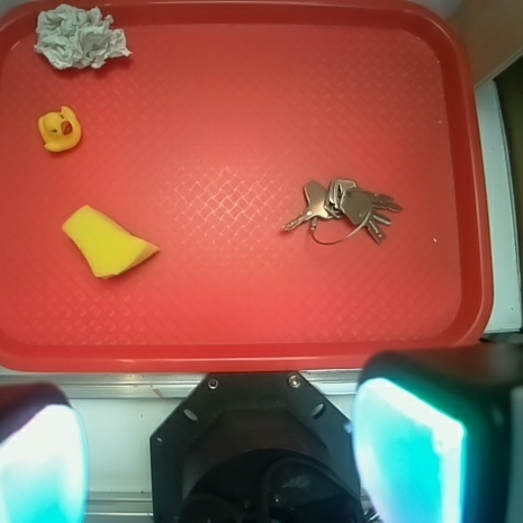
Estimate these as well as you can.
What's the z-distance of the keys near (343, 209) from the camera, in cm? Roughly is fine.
28 cm
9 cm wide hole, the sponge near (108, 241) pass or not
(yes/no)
Yes
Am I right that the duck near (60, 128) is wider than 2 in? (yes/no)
No
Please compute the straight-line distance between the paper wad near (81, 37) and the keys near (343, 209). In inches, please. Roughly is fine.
9 in
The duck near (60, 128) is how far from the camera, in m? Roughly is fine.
0.27 m
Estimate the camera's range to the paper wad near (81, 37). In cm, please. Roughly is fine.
26 cm
